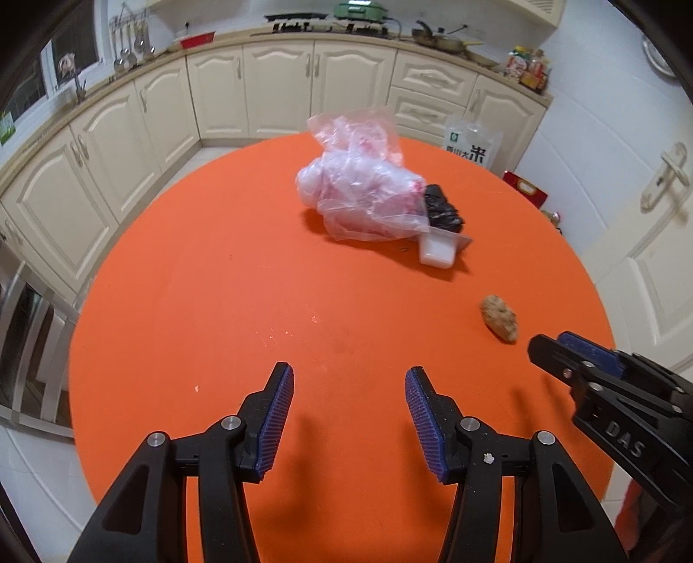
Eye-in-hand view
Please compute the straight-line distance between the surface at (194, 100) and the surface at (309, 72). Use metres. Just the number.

0.878

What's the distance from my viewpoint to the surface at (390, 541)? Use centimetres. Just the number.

15.0

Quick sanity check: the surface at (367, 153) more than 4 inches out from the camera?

Yes.

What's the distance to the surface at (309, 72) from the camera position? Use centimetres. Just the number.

116.0

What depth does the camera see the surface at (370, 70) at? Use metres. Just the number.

1.105

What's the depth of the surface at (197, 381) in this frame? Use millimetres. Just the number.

209

